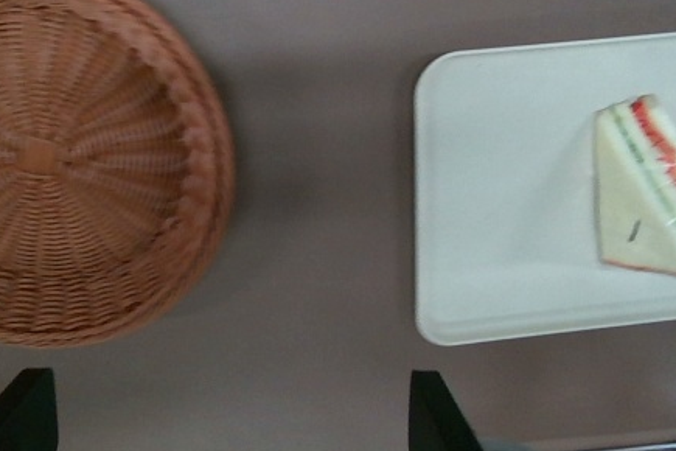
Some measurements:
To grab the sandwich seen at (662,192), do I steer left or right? right
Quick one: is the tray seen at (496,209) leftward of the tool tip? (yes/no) no
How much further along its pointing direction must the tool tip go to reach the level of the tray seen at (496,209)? 0.351 metres
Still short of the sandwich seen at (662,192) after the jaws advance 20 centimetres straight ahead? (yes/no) yes
